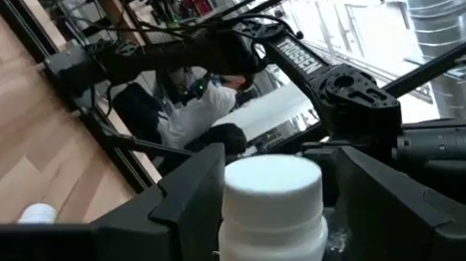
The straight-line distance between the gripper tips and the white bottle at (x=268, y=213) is 18 millimeters.
